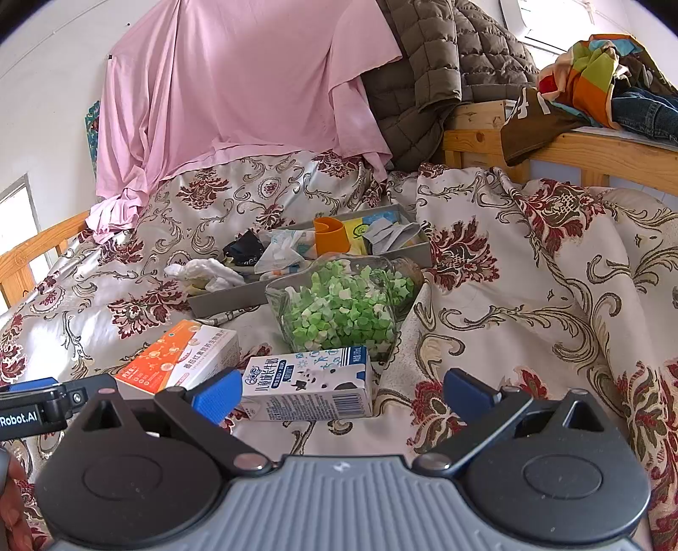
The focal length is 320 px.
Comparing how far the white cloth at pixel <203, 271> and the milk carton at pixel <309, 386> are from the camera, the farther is the white cloth.
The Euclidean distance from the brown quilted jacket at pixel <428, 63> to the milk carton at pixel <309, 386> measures 29.8 inches.
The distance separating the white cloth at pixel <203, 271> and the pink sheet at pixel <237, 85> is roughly 36.0 inches.
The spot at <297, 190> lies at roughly 27.0 inches from the camera.
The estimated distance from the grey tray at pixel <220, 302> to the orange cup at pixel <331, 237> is 6.9 inches.
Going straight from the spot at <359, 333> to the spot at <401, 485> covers 9.2 inches.
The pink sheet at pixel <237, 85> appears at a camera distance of 35.6 inches.
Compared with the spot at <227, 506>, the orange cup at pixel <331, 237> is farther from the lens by 14.4 inches.
